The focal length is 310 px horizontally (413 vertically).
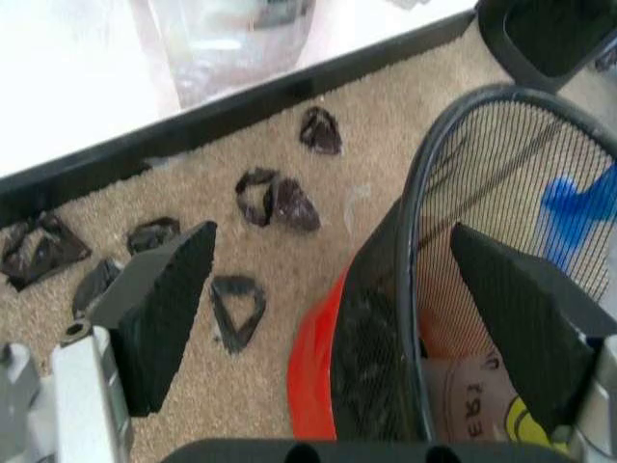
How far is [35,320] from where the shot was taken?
283mm

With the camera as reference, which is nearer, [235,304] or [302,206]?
[235,304]

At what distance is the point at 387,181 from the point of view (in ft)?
1.575

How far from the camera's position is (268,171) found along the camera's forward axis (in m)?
0.409

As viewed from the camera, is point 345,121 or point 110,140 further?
point 345,121

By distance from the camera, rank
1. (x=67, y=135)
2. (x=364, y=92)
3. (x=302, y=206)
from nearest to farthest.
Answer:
(x=67, y=135), (x=302, y=206), (x=364, y=92)

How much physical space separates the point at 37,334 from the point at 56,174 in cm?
11.0

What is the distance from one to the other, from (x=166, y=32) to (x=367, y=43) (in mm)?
348

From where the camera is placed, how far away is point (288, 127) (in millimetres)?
440

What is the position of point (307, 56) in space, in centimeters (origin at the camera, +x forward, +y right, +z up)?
(39.8, 0.0, 17.0)

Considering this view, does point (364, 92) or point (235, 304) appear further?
point (364, 92)

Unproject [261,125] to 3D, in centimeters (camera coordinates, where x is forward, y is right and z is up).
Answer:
(42.4, -6.1, 11.1)

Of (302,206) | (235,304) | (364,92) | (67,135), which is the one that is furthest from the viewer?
(364,92)

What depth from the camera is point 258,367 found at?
1.109 ft

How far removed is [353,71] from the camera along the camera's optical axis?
487 millimetres

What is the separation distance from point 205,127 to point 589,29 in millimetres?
713

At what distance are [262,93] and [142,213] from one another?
17.7 cm

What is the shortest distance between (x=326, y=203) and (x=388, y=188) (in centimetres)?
11.0

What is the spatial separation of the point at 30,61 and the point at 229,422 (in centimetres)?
27.6

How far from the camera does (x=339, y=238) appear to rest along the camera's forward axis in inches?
16.58

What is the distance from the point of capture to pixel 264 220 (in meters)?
0.388

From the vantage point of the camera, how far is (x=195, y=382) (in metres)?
0.313

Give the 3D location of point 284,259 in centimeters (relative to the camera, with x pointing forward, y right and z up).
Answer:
(38.4, -2.7, -2.3)
